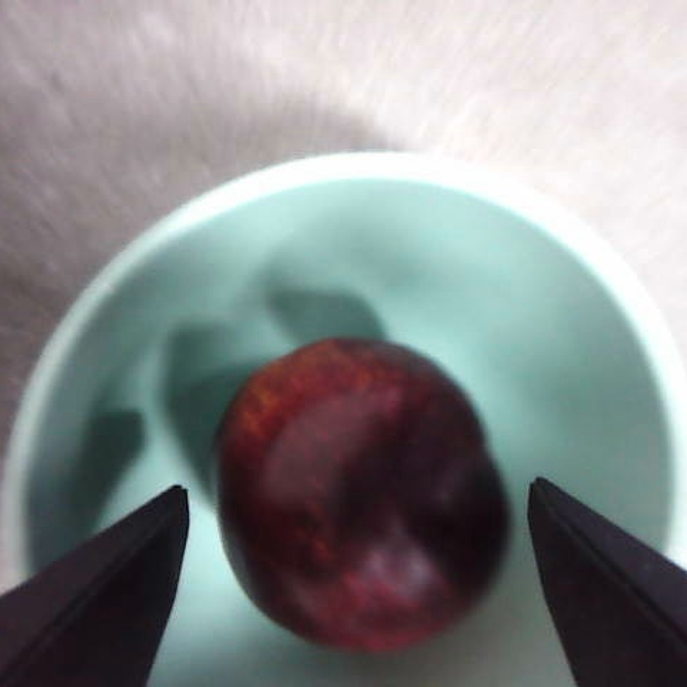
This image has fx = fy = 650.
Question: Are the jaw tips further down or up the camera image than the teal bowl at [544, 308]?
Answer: down

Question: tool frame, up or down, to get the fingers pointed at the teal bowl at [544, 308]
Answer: up

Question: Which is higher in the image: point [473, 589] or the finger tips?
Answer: the finger tips

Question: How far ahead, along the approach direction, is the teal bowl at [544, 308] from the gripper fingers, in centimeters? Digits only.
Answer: 2.5

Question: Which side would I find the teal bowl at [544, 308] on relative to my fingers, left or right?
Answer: right

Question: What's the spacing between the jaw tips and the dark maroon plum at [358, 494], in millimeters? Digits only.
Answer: 13

